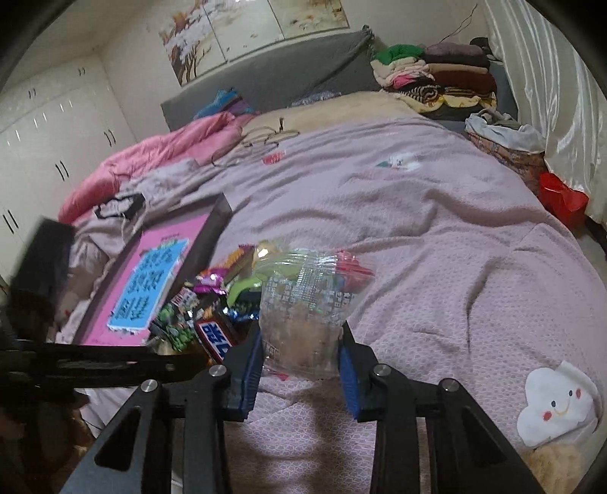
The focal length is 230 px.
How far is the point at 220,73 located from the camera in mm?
1537

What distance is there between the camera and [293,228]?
0.842 feet

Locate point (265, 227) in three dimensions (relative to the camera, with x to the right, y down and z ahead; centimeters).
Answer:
(-4.4, -4.8, 28.8)

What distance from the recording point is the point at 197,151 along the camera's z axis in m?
0.792

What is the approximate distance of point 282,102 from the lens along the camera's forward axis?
5.473 ft

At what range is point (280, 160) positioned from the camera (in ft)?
1.604

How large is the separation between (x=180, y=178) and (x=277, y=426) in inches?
27.67

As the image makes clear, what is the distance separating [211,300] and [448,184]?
0.277 meters

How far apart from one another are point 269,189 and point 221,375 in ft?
1.130

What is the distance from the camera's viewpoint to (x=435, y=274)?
175mm

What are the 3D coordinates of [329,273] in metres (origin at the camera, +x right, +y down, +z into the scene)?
(0.013, 0.004, 0.107)

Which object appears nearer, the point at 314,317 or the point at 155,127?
the point at 314,317

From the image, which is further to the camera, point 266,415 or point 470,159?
point 470,159

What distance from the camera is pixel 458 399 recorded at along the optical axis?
2.18 inches

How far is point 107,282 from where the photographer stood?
314mm

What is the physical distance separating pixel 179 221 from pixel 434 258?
422 millimetres

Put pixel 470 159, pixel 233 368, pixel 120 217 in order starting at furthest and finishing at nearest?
pixel 120 217 > pixel 470 159 > pixel 233 368

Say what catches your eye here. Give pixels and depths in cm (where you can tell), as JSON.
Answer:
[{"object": "transparent snack bag", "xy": [303, 326]}, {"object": "mauve bedspread", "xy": [436, 243], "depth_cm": 20.3}]
